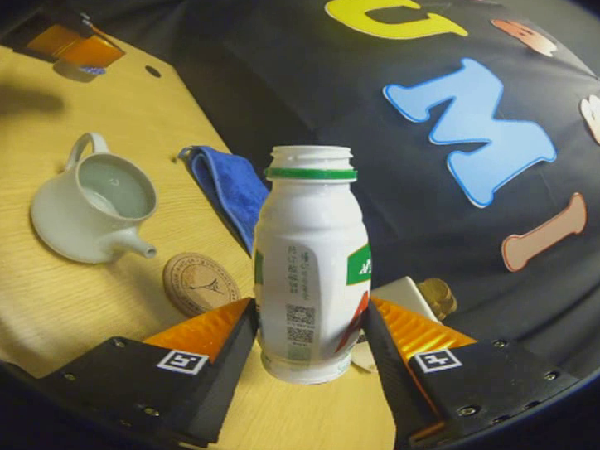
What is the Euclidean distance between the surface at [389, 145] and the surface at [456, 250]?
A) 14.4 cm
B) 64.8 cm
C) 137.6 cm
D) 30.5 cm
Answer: D
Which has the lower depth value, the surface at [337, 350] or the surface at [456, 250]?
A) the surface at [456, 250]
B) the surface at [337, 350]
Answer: B
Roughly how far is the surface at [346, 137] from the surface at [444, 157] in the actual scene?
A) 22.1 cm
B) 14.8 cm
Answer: A
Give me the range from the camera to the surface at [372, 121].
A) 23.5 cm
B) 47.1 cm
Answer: B
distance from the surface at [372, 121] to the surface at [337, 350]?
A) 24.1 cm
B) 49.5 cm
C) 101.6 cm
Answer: B
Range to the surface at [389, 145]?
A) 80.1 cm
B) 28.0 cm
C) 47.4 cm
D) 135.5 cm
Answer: C
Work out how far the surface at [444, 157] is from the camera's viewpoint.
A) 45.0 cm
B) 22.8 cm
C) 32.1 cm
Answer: A
